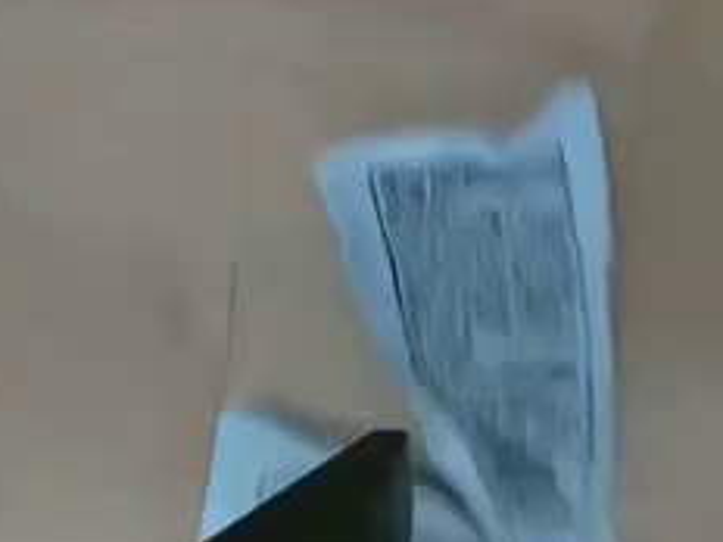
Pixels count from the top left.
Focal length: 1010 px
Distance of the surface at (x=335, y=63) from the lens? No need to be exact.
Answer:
108 millimeters or so.
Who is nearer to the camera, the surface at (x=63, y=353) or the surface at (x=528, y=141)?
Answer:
Should be the surface at (x=528, y=141).
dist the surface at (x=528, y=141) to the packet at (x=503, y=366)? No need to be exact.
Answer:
They're about 28 millimeters apart.
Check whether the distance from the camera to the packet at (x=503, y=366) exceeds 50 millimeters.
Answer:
Yes.
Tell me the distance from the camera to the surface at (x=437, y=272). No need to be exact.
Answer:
That's 115 millimeters.
